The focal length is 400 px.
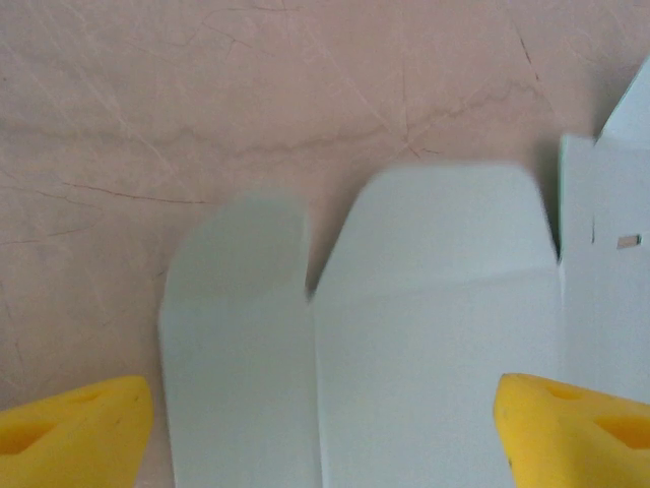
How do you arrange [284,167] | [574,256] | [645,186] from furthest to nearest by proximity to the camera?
1. [645,186]
2. [574,256]
3. [284,167]

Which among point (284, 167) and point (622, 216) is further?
point (622, 216)

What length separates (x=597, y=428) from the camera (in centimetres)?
6.5

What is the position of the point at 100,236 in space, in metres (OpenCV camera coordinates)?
(-0.053, -0.002, 0.095)

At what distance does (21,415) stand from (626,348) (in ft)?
0.779

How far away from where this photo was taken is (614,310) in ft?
0.612

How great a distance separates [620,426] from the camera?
0.070 m

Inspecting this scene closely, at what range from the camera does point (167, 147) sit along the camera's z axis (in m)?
0.101

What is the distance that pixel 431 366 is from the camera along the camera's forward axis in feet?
0.461

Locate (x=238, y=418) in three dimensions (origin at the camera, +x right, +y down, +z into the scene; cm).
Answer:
(-2.3, 4.9, 11.2)

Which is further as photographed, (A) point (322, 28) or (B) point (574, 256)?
(B) point (574, 256)

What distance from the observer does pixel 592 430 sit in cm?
6.5

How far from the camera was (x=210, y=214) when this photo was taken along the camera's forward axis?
10.6cm

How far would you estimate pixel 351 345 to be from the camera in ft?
0.414

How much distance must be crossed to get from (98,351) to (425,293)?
0.100 m

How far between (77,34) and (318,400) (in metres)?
0.115

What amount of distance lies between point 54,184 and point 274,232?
5.4cm

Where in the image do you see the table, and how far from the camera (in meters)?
[254,90], 0.109 meters

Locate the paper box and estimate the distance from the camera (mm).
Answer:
[427, 334], 139 mm
